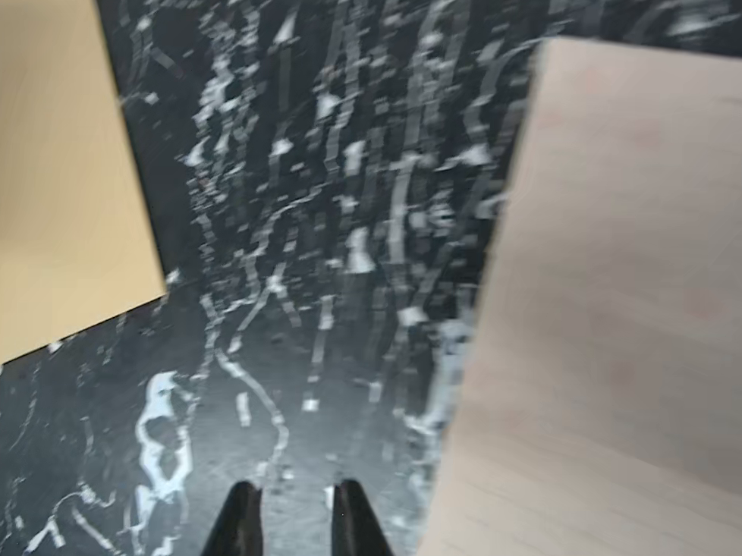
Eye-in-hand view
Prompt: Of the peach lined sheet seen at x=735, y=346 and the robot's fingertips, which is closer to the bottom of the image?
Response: the robot's fingertips

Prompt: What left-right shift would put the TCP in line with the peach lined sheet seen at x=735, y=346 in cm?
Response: 11 centimeters right

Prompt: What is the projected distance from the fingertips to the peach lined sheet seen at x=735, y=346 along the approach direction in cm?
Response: about 4 centimeters

